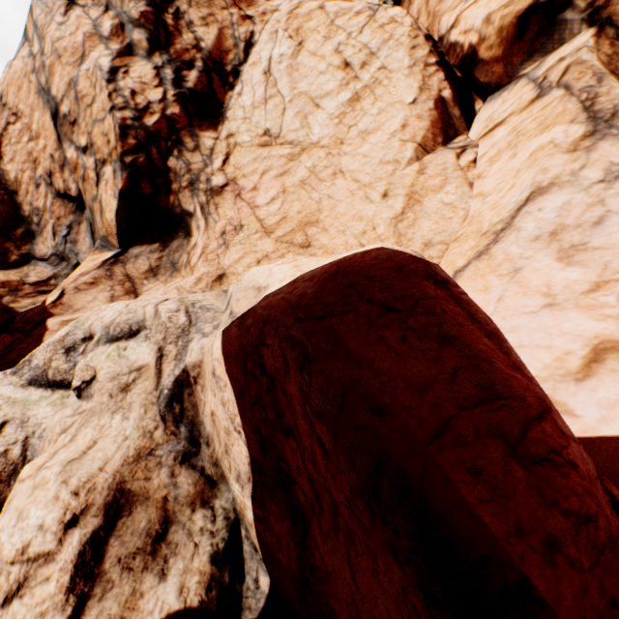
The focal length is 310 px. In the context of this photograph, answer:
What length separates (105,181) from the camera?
13234 millimetres

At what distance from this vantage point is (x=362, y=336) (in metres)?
1.97

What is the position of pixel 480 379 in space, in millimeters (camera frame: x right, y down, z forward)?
(936, 385, 1697)

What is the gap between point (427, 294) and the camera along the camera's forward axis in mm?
2113

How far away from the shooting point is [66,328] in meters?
7.12

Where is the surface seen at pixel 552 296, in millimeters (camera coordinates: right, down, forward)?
(4163, -223, 5297)

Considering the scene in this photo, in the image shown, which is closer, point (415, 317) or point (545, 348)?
point (415, 317)

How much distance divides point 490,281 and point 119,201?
45.4ft

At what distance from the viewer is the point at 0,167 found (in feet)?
56.1

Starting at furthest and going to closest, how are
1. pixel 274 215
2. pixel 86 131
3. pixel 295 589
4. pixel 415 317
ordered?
1. pixel 86 131
2. pixel 274 215
3. pixel 295 589
4. pixel 415 317

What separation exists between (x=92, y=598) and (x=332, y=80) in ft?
55.4

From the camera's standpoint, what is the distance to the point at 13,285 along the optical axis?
14.9 meters

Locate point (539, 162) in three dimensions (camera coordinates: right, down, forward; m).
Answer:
(5.48, -3.50, 7.39)

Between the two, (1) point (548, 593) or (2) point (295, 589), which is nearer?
(1) point (548, 593)

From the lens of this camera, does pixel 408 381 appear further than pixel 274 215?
No

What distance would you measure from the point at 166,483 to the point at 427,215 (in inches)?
355

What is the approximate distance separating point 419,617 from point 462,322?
4.87ft

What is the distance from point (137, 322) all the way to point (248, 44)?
54.2 ft

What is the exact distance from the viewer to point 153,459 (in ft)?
13.0

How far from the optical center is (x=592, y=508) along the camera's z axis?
1.40 m

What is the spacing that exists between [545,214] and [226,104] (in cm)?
1412

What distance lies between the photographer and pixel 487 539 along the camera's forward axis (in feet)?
4.00

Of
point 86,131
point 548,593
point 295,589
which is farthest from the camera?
point 86,131
